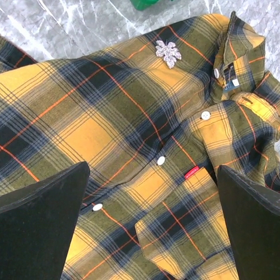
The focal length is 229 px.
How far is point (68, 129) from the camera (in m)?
0.242
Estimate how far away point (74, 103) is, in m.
0.246
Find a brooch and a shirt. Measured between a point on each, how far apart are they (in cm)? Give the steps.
Brooch: pixel (168, 53), depth ≈ 31.4 cm
Shirt: pixel (120, 134), depth ≈ 26.2 cm
Offset in the image plane ≈ 12.6 cm
Depth offset = 31.4 - 26.2 = 5.2 cm
Total distance = √(offset in the image plane² + depth offset²) = √(12.6² + 5.2²) = 13.6 cm
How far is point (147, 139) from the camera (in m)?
0.287
